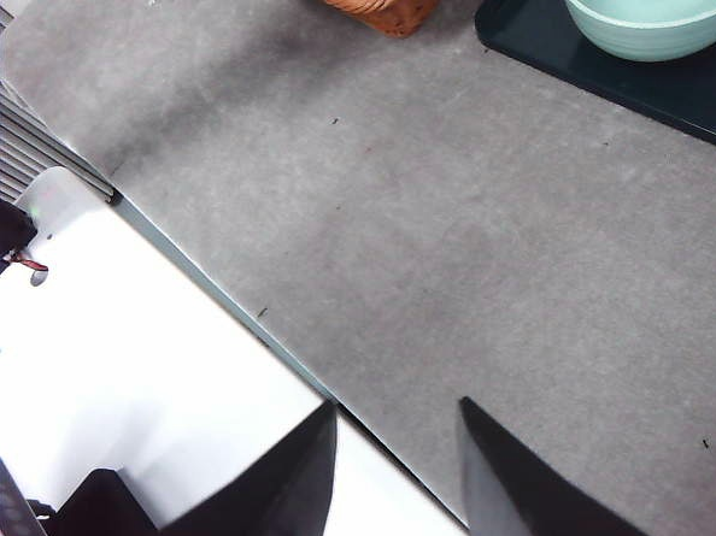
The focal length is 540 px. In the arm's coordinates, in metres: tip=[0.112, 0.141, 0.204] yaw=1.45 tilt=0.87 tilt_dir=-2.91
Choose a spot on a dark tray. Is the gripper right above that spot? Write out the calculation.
Dark tray: at (712, 93)
Spot straight below the gripper: (527, 487)
Gap right in the picture: about 0.128 m
Gap up in the picture: about 0.217 m
Picture right, in the arm's axes = (cos(yaw), sin(yaw)) = (cos(1.45), sin(1.45)) = (0.121, 0.993)
Picture up, in the arm's axes = (-sin(yaw), cos(yaw)) = (-0.993, 0.121)
Move = gap right * picture right + gap up * picture up = 0.128 * (0.121, 0.993) + 0.217 * (-0.993, 0.121) = (-0.200, 0.153) m
Goal = tip + move = (0.112, 0.141) + (-0.200, 0.153) = (-0.088, 0.294) m
Distance to move = sqrt((-0.200)^2 + 0.153^2) = 0.252 m
Lined up (within 0.02 m)? 0.252 >= 0.02, so no
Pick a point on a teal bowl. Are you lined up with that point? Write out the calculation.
Teal bowl: at (647, 30)
Spot straight below the gripper: (527, 487)
Gap right in the picture: about 0.090 m
Gap up in the picture: about 0.217 m
Picture right, in the arm's axes = (cos(yaw), sin(yaw)) = (cos(1.45), sin(1.45)) = (0.121, 0.993)
Picture up, in the arm's axes = (-sin(yaw), cos(yaw)) = (-0.993, 0.121)
Move = gap right * picture right + gap up * picture up = 0.090 * (0.121, 0.993) + 0.217 * (-0.993, 0.121) = (-0.205, 0.116) m
Goal = tip + move = (0.112, 0.141) + (-0.205, 0.116) = (-0.093, 0.257) m
Distance to move = sqrt((-0.205)^2 + 0.116^2) = 0.236 m
Lined up (within 0.02 m)? 0.236 >= 0.02, so no
